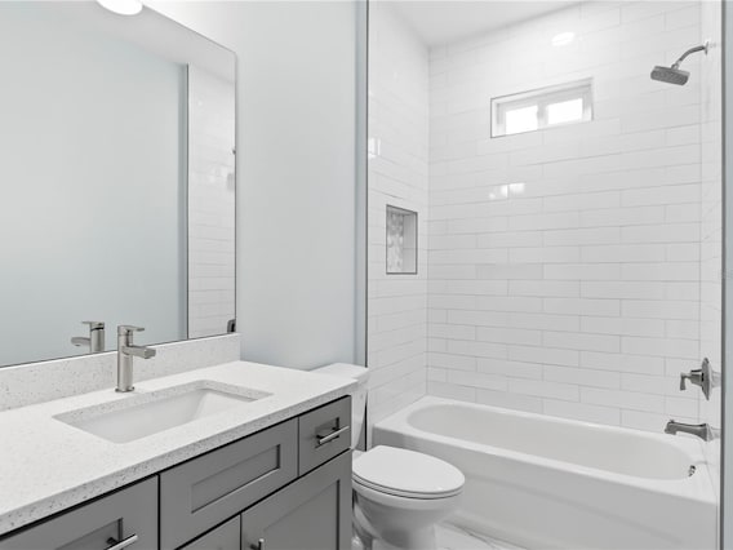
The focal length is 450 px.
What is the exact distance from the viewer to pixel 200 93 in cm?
155

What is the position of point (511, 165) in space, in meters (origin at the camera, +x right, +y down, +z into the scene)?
(0.92, -0.69, 2.91)

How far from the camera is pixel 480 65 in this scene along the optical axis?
3.02 m

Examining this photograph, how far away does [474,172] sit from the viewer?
3.03 m

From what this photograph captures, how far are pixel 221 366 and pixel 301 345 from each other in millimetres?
509

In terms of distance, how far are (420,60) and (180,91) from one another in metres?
2.05

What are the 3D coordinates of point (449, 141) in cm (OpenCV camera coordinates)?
(57, -92, 312)

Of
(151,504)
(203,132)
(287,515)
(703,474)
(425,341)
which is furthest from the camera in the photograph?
(425,341)

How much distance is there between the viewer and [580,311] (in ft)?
8.94

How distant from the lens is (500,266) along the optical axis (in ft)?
9.71

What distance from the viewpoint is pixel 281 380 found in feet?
4.58

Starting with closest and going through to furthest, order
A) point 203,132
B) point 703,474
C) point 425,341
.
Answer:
point 203,132
point 703,474
point 425,341

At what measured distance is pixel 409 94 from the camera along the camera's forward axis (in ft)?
9.66

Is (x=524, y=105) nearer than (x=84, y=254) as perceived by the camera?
No

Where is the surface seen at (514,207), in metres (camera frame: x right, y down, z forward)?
(0.94, -0.43, 2.91)

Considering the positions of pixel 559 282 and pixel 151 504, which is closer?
pixel 151 504

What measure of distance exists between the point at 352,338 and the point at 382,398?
442mm

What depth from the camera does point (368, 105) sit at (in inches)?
98.3

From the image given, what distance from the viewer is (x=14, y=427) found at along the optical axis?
0.92m

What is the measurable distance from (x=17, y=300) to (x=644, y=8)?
3.17 meters

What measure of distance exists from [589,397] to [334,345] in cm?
155

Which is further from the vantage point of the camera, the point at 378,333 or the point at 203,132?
the point at 378,333

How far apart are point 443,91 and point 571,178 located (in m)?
1.06
